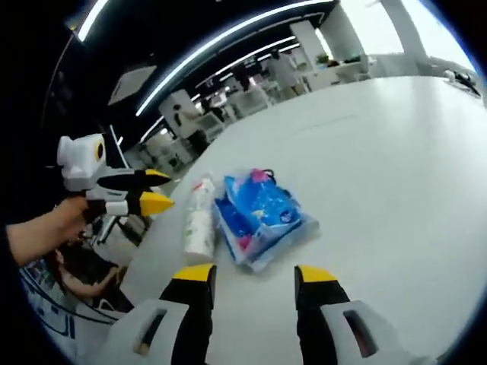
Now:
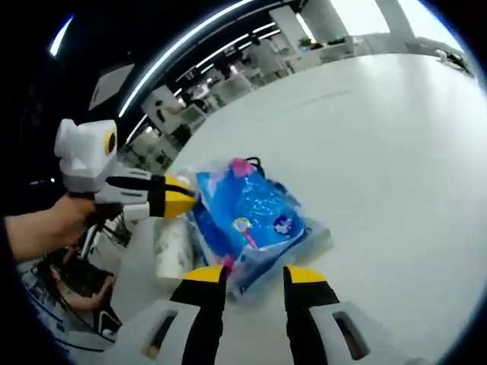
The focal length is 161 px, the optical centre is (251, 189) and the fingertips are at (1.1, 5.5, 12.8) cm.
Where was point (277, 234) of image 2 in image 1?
[282, 221]
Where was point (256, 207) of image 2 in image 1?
[268, 204]
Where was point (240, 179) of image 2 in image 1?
[257, 184]
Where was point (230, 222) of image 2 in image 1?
[249, 212]
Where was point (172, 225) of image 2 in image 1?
[200, 215]
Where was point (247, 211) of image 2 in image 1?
[261, 206]
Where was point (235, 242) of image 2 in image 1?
[253, 226]
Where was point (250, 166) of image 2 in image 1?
[266, 175]
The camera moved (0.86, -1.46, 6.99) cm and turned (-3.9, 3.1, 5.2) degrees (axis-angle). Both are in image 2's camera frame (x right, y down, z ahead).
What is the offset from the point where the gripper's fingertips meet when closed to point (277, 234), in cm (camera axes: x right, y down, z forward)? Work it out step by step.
Same point in image 1: (282, 221)
Lens distortion: small
Without the rotation = (282, 221) rotated by (3.9, -3.1, -5.2) degrees = (275, 207)
Parallax in y = 207 - 234 = -27 px
Pixels from centre = 207 - 189 = 18 px
Depth = (focal length · move down - pixels from centre · move ahead) / parallax = (161 · (-1.46) - 18 · 6.99) / (-27) = (-235.06 - 125.82) / (-27) = -360.88 / (-27) = 13.4 cm
Right of the camera ≈ 2.2 cm
Down from the camera ≈ 3.9 cm
From the fingertips = (right, down, depth) - fingertips = (2.2, 3.9, 13.4) - (1.1, 5.5, 12.8) = (1.1, -1.6, 0.6) cm
Is that point where the fingertips would close? maybe
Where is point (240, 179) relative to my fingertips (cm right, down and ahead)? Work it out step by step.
Same point in image 1: (257, 184)
Lens distortion: small
Without the rotation = (257, 184) rotated by (3.9, -3.1, -5.2) degrees = (247, 173)
Parallax in x = 247 - 240 = 7 px, too small to triangulate
Depth by eye ≈ 19.0 cm
Right of the camera = (x - centre x) · depth / focal length = (240 - 251) · 19.0 / 161 = -1.3 cm
Down from the camera = (y - centre y) · depth / focal length = (179 - 189) · 19.0 / 161 = -1.2 cm
From the fingertips = (right, down, depth) - fingertips = (-1.3, -1.2, 19.0) - (1.1, 5.5, 12.8) = (-2.4, -6.7, 6.2) cm
Is that point where the fingertips would close? no
